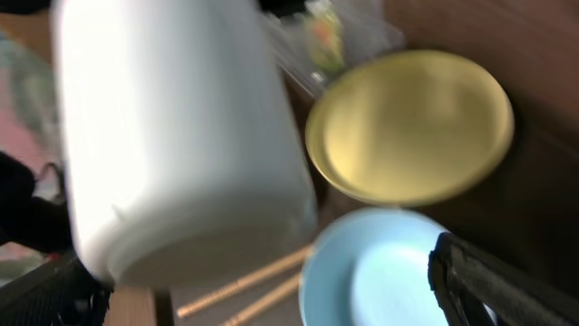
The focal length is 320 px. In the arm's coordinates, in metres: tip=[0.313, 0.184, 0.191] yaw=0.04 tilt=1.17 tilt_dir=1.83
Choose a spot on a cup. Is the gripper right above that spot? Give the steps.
Cup: at (172, 117)
Spot straight below the gripper: (266, 264)
Offset right in the image ≈ -0.001 m
Offset up in the image ≈ 0.019 m
Image right, in the arm's axes = (cos(yaw), sin(yaw)) = (cos(0.04), sin(0.04)) = (0.999, 0.040)
Image up, in the arm's axes = (-sin(yaw), cos(yaw)) = (-0.040, 0.999)
Move = offset right × image right + offset up × image up = -0.001 × (0.999, 0.040) + 0.019 × (-0.040, 0.999) = (-0.002, 0.019) m
Goal = tip + move = (0.313, 0.184) + (-0.002, 0.019) = (0.311, 0.203) m
Distance to move = √((-0.002)² + 0.019²) = 0.019 m
Lined up (within 0.02 m)? 0.019 < 0.02, so yes
